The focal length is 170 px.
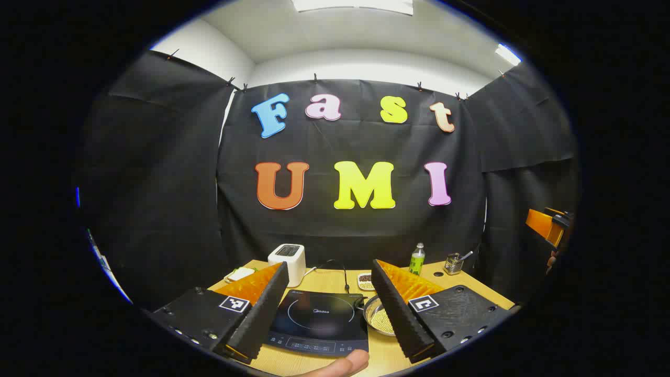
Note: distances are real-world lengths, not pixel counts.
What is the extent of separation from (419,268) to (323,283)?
1.319 ft

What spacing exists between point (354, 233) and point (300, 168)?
0.48m

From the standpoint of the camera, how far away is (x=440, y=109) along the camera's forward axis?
88.3 centimetres

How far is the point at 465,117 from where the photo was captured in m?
0.85

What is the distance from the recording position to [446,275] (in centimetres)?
54.0

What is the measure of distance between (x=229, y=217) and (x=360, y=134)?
0.95 metres

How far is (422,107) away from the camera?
2.976ft

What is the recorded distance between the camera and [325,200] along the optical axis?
0.87 m

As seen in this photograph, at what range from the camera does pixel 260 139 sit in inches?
35.26

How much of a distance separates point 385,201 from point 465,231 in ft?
1.93

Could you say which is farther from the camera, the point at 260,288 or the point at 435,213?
the point at 435,213

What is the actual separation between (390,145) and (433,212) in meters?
0.51

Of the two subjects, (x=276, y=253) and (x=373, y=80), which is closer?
(x=276, y=253)

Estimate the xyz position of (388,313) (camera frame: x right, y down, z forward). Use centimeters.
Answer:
(3.5, 8.9, 7.7)

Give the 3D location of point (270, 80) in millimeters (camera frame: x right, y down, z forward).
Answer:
(-503, -986, 968)

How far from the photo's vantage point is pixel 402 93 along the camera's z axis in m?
0.93

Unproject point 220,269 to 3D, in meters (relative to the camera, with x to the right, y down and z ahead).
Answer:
(-0.707, 0.543, 0.745)

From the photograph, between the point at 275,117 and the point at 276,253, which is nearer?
the point at 276,253

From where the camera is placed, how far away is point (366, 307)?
368mm

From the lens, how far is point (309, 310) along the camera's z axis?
367 millimetres

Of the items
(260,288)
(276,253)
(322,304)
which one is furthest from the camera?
(276,253)

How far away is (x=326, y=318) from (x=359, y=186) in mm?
708

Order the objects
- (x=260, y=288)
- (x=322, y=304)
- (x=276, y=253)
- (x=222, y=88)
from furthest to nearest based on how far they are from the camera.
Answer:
1. (x=222, y=88)
2. (x=276, y=253)
3. (x=322, y=304)
4. (x=260, y=288)
